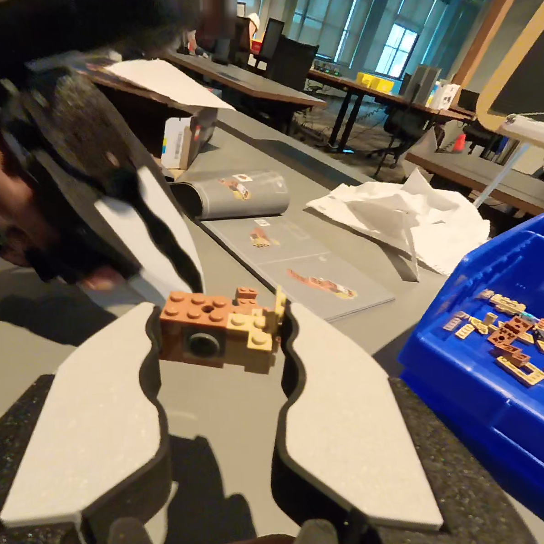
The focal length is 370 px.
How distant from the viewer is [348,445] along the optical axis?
0.07 meters

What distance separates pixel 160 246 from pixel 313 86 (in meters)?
5.87

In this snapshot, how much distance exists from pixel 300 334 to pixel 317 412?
0.104 feet

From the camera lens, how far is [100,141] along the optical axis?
205 millimetres

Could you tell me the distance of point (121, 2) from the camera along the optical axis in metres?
0.15

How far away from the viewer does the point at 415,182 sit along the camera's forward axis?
0.56 meters

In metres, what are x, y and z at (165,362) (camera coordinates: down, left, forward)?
(0.061, 0.071, 0.229)

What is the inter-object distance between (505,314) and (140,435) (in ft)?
1.53

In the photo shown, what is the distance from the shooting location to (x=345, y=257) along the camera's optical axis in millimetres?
458

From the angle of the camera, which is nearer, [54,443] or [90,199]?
[54,443]

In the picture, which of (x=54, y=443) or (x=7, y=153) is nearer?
(x=54, y=443)

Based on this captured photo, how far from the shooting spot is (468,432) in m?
0.25

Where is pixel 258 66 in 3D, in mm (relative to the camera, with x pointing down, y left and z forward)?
(-2676, 238, 5505)

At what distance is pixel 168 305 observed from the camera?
12.8 centimetres

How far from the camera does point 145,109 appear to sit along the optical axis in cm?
59.2

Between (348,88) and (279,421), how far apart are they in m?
5.13

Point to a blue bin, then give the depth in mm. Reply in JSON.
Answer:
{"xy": [472, 369], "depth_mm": 234}

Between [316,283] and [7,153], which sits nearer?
[7,153]
